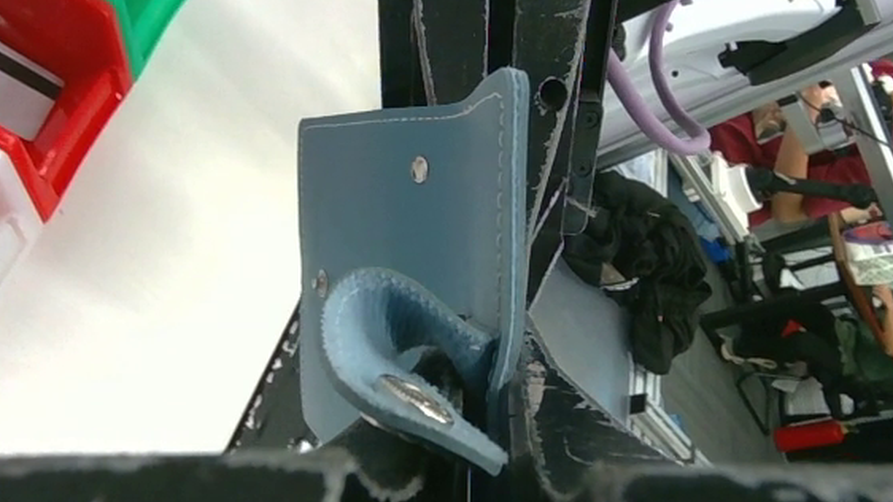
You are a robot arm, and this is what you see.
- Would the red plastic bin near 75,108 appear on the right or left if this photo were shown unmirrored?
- Left
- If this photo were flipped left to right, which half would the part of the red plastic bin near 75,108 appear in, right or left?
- Right
